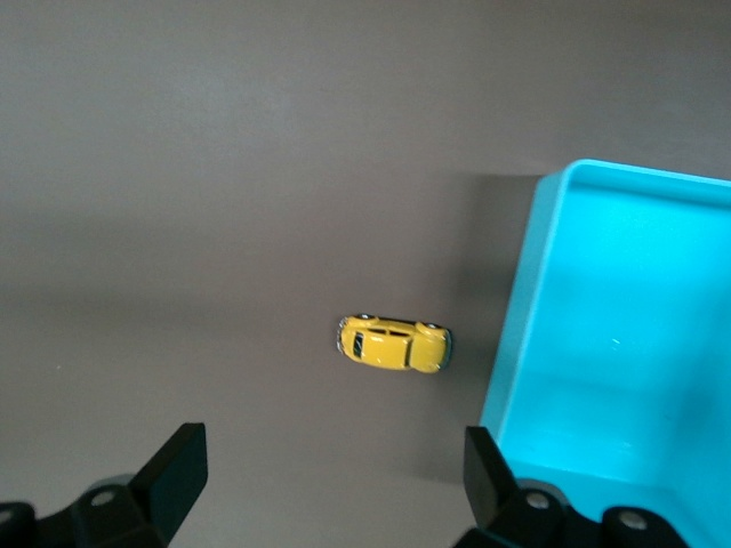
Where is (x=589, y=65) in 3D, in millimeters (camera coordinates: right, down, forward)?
(197, -187, 390)

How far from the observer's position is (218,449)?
504 mm

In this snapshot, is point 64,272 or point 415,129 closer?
point 415,129

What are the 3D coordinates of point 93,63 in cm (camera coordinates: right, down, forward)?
(-26.8, -20.7, 42.6)

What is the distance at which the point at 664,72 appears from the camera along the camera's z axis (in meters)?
0.39

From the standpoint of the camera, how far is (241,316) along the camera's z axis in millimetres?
468

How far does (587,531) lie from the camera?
3.97 inches

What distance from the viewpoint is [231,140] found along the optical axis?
1.413ft

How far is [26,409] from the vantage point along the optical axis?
0.51 m

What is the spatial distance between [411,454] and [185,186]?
0.37 metres

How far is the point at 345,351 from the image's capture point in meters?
0.45

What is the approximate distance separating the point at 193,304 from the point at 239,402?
12.0 cm

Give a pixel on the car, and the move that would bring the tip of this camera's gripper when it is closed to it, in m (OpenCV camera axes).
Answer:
(393, 344), offset (0.035, 0.006, 0.259)

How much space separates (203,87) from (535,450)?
1.637 feet

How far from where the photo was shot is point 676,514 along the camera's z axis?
428mm

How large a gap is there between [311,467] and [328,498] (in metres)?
0.04

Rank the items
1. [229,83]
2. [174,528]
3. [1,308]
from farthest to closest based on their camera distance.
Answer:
[1,308], [229,83], [174,528]

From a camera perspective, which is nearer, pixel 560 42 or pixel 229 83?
pixel 560 42
